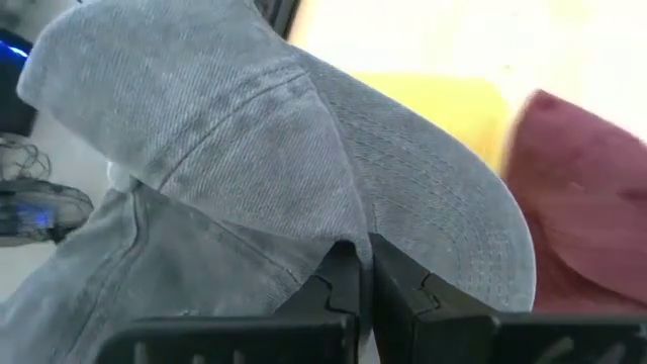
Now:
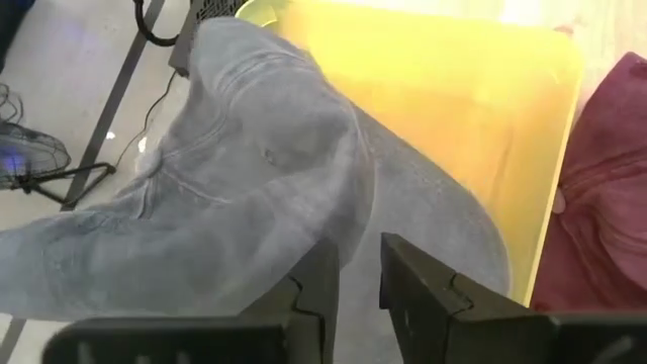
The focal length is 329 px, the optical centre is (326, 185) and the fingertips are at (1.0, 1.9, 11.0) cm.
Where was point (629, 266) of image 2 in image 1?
[568, 258]
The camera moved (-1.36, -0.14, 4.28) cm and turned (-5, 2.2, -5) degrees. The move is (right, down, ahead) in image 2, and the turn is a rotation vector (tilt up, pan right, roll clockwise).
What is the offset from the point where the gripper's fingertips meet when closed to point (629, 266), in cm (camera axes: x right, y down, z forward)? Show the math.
Same point in image 1: (568, 258)
Lens distortion: small
With the camera's turn undone = (568, 258) rotated by (5, -2.2, 5) degrees = (539, 246)
Shift in x = 539 - 629 = -90 px
Pixels from centre = 539 - 326 = 213 px
Depth = (focal length * move right - pixels from centre * move ahead) / shift = (329 * (-1.36) - 213 * 4.28) / (-90) = (-447.44 - 911.64) / (-90) = -1359.08 / (-90) = 15.1 cm
Right of the camera ≈ 14.1 cm
Down from the camera ≈ 3.8 cm
Offset = (right, down, depth) - fingertips = (14.1, 3.8, 15.1) - (1.0, 1.9, 11.0) = (13.1, 1.9, 4.1) cm
Would the fingertips close on that exact spot? no
